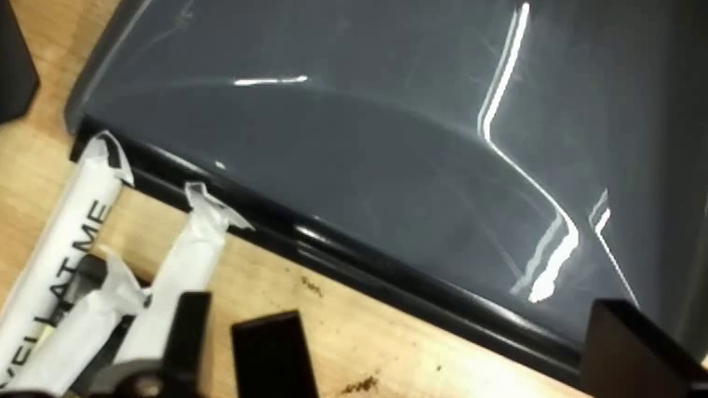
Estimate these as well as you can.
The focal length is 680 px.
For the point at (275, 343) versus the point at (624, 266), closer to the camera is the point at (275, 343).
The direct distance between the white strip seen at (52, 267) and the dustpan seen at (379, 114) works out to 12 cm.
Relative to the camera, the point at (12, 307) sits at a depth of 20 cm.
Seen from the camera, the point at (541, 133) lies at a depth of 25 cm.
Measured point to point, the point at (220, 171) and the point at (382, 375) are 9 cm apart.
